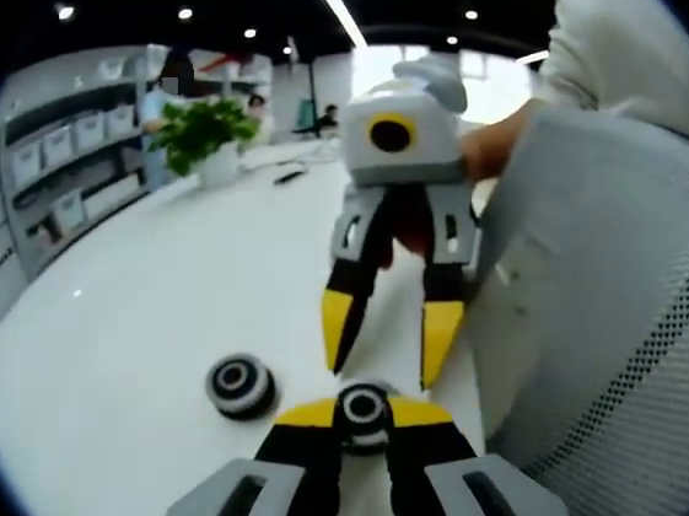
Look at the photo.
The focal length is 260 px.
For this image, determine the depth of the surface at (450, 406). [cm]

12.6cm

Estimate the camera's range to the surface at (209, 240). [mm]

361mm

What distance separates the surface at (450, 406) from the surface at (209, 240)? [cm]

37.4cm

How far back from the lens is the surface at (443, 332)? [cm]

12.3cm

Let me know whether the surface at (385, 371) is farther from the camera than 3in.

yep

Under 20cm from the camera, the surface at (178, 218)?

nope

